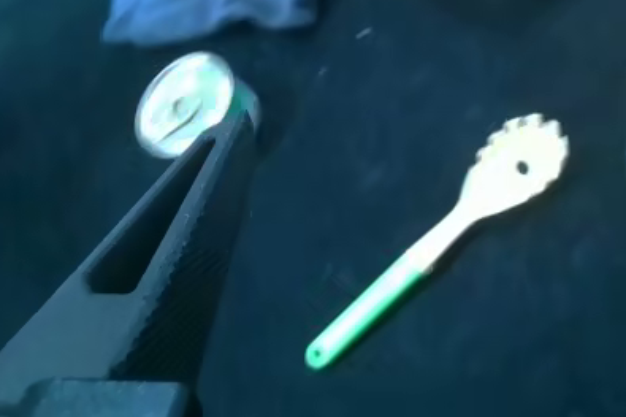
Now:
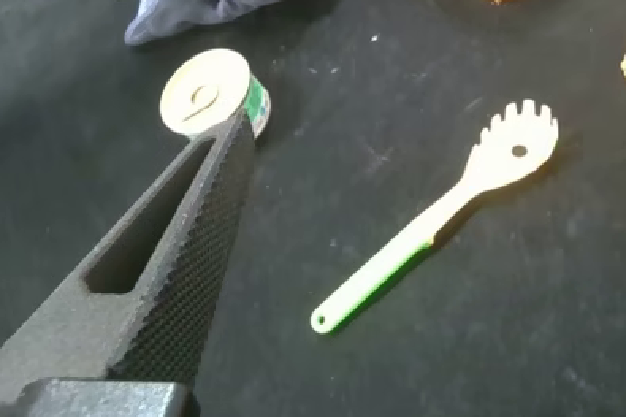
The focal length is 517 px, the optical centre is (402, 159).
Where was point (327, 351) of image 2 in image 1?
[324, 386]
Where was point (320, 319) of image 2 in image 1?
[316, 353]
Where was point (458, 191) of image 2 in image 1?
[456, 215]
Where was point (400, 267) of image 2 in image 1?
[397, 296]
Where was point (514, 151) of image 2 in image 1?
[517, 167]
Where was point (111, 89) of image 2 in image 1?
[91, 91]
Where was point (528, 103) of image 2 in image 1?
[533, 117]
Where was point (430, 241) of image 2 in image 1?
[428, 269]
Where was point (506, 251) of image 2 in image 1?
[508, 279]
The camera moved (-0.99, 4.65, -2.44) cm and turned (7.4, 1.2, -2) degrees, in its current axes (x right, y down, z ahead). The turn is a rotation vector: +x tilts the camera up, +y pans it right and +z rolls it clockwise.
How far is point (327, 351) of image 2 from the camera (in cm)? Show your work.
Same point in image 1: (324, 386)
Lens distortion: small
Corrected for the turn = (324, 386) rotated by (-7.4, -1.2, 2) degrees = (297, 469)
Shift in y = 469 - 351 = 118 px
Pixels from centre = 469 - 159 = 310 px
Depth = (focal length * move down - pixels from centre * move ahead) / shift = (517 * 4.65 - 310 * (-2.44)) / 118 = (2404.05 - (-756.4)) / 118 = 3160.45 / 118 = 26.8 cm
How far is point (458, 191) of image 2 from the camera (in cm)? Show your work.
Same point in image 1: (456, 215)
Lens distortion: small
Corrected for the turn = (456, 215) rotated by (-7.4, -1.2, 2) degrees = (443, 285)
Shift in y = 285 - 191 = 94 px
Pixels from centre = 285 - 159 = 126 px
Depth = (focal length * move down - pixels from centre * move ahead) / shift = (517 * 4.65 - 126 * (-2.44)) / 94 = (2404.05 - (-307.44)) / 94 = 2711.49 / 94 = 28.8 cm
